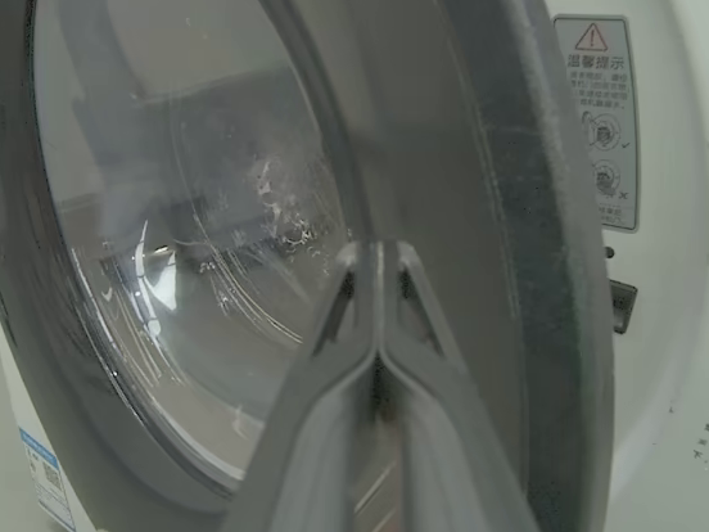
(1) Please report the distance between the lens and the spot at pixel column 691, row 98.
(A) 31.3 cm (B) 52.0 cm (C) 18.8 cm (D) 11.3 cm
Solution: (C)
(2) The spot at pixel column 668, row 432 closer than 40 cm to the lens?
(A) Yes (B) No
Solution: (A)
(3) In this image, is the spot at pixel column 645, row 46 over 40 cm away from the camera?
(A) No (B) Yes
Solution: (A)
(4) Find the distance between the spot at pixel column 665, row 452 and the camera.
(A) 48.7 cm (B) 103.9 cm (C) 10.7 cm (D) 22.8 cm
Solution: (D)
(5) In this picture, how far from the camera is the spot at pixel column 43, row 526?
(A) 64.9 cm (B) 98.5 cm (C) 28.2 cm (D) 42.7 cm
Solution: (A)
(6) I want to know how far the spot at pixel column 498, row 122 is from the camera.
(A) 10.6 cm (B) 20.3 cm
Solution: (A)
